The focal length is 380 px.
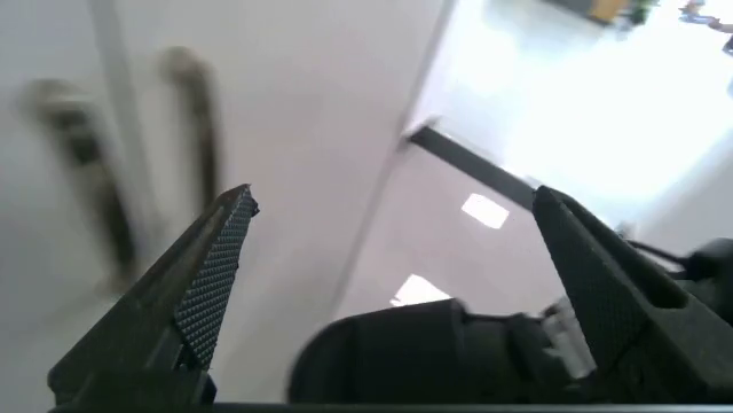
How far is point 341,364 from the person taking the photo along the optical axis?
0.26 metres

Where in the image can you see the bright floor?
(550, 103)

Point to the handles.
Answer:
(196, 115)

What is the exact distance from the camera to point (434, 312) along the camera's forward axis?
0.869 ft
